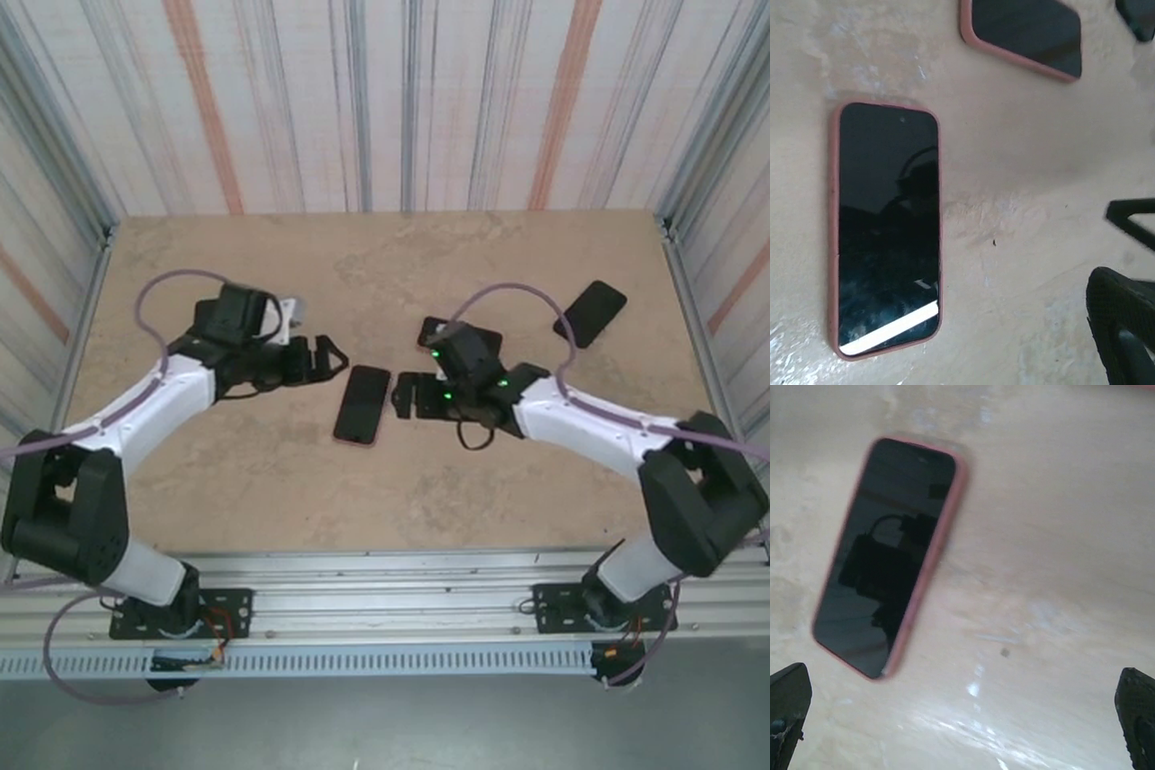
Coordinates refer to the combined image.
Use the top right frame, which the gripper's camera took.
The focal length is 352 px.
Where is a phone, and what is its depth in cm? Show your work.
Location: (888, 230)
Opposite edges: (884, 103), (884, 353)
Span in pixels = 353 - 103 = 250 px
Actual span ~ 15.0 cm
Depth = focal length * actual span / span in pixels = 352 * 15.0 / 250 = 21.1 cm
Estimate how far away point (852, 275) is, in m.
0.20
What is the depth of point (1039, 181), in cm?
30.6
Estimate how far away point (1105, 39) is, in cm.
38.3
